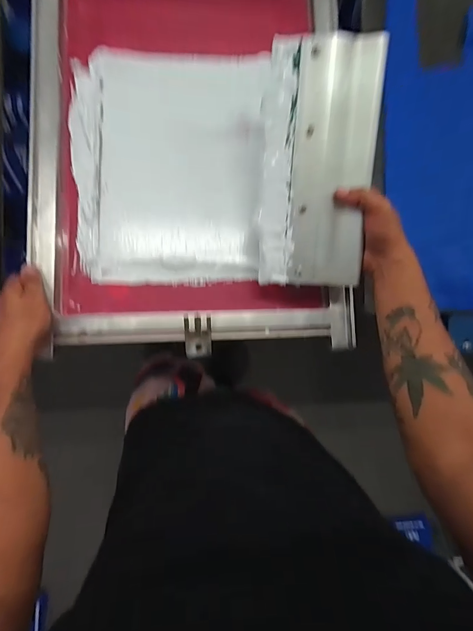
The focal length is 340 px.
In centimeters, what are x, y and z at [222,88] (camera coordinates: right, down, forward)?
(-2.3, -36.8, 54.4)

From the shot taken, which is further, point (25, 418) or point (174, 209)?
point (174, 209)

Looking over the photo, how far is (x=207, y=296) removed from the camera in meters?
0.525

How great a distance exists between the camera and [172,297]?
1.691 ft

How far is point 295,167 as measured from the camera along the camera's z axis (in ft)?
1.454

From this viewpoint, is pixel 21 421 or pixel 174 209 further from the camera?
pixel 174 209

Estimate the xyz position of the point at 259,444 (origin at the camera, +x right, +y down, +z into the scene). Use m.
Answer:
(0.025, 0.143, 0.370)

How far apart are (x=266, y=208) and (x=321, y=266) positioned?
11.0 cm

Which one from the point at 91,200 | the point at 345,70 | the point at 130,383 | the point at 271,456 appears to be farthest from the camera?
the point at 130,383

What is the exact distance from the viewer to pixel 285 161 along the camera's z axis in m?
0.445

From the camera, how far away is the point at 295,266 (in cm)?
47.0

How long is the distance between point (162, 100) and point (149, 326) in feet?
1.192

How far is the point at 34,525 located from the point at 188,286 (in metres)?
0.343

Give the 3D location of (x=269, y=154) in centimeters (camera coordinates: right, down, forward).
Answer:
(4.4, -21.5, 44.9)

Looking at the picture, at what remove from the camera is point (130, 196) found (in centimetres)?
52.6

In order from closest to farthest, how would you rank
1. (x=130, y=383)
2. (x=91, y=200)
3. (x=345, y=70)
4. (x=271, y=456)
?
(x=271, y=456)
(x=345, y=70)
(x=91, y=200)
(x=130, y=383)

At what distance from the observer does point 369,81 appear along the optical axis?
40.4 cm

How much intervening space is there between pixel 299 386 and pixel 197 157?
0.855 m

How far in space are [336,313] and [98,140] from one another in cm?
45.5

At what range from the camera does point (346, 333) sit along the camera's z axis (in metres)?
0.518

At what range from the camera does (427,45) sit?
22.80 inches

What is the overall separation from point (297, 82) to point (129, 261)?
1.097 ft

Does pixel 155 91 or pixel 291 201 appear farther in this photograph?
pixel 155 91
